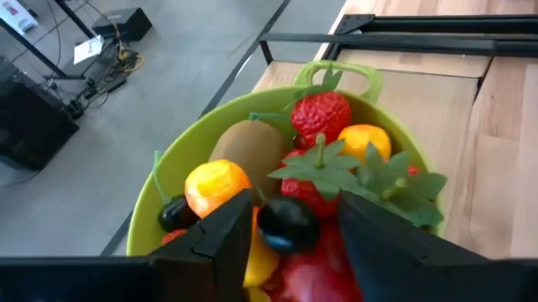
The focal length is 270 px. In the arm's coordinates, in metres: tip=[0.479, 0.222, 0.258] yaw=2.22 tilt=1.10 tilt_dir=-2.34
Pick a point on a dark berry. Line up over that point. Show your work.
Dark berry: pixel (287, 225)
Where the gripper would land: (296, 200)
Gap right in the image ≈ -0.002 m
Gap up in the image ≈ -0.013 m
Image right, in the arm's axes = (cos(yaw), sin(yaw)) = (cos(2.22), sin(2.22)) = (-0.605, 0.797)
Image up, in the arm's axes = (-sin(yaw), cos(yaw)) = (-0.797, -0.605)
Move = gap right × image right + gap up × image up = -0.002 × (-0.605, 0.797) + (-0.013) × (-0.797, -0.605) = (0.012, 0.006) m
New position = tip + move = (0.479, 0.222) + (0.012, 0.006) = (0.491, 0.228) m
Distance to move = √(0.012² + 0.006²) = 0.013 m
Lined up to begin with (within 0.02 m)? 0.013 < 0.02, so yes
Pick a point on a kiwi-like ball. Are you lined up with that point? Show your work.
Kiwi-like ball: pixel (248, 151)
Where the gripper would land: (296, 200)
Gap right in the image ≈ -0.027 m
Gap up in the image ≈ 0.043 m
Image right, in the arm's axes = (cos(yaw), sin(yaw)) = (cos(2.22), sin(2.22)) = (-0.605, 0.797)
Image up, in the arm's axes = (-sin(yaw), cos(yaw)) = (-0.797, -0.605)
Move = gap right × image right + gap up × image up = -0.027 × (-0.605, 0.797) + 0.043 × (-0.797, -0.605) = (-0.018, -0.048) m
New position = tip + move = (0.479, 0.222) + (-0.018, -0.048) = (0.461, 0.174) m
Distance to move = √((-0.018)² + (-0.048)²) = 0.051 m
Lined up (within 0.02 m)? 0.051 ≥ 0.02, so no
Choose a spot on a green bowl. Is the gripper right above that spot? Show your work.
Green bowl: pixel (172, 176)
Where the gripper would land: (296, 200)
Gap right in the image ≈ -0.078 m
Gap up in the image ≈ 0.041 m
Image right, in the arm's axes = (cos(yaw), sin(yaw)) = (cos(2.22), sin(2.22)) = (-0.605, 0.797)
Image up, in the arm's axes = (-sin(yaw), cos(yaw)) = (-0.797, -0.605)
Move = gap right × image right + gap up × image up = -0.078 × (-0.605, 0.797) + 0.041 × (-0.797, -0.605) = (0.015, -0.087) m
New position = tip + move = (0.479, 0.222) + (0.015, -0.087) = (0.494, 0.135) m
Distance to move = √(0.015² + (-0.087)²) = 0.088 m
Lined up (within 0.02 m)? 0.088 ≥ 0.02, so no
